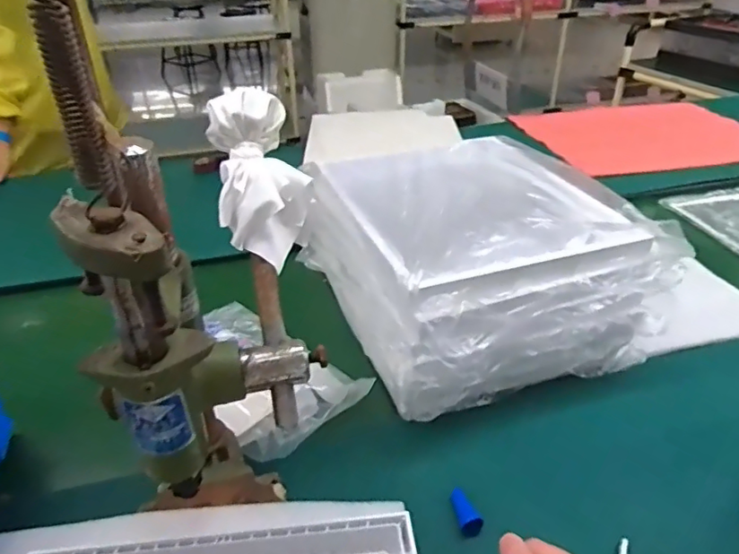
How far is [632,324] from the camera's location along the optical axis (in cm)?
60.4

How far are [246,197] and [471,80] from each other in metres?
2.54

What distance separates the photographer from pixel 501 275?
20.99 inches

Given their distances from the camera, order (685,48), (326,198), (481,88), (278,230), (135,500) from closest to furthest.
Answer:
(278,230) → (135,500) → (326,198) → (685,48) → (481,88)

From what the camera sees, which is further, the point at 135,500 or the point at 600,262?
the point at 600,262

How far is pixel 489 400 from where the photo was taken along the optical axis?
1.934 feet

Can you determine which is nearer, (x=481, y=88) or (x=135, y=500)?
(x=135, y=500)

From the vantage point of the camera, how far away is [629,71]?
2017 millimetres

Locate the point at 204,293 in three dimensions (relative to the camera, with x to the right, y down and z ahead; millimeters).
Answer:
(-267, 27, 917)

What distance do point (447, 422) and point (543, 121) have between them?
1.02m

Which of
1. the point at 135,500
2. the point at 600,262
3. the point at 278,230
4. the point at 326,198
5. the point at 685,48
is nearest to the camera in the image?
the point at 278,230

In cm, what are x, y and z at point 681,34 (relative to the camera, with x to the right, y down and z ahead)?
(102.8, -80.0, 187.3)

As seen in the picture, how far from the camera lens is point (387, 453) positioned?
1.837 ft

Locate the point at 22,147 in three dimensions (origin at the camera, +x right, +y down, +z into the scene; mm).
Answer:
(-896, -335, 1467)

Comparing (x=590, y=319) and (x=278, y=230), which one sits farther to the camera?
(x=590, y=319)

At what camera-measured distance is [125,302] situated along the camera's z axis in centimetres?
29.3

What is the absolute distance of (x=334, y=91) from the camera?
8.598ft

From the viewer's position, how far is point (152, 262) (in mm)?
260

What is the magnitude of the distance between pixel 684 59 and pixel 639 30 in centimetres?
18.3

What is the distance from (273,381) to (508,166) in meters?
0.49

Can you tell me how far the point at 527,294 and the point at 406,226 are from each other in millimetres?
146

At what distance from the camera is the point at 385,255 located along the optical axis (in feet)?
1.78

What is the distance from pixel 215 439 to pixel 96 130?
1.103 ft
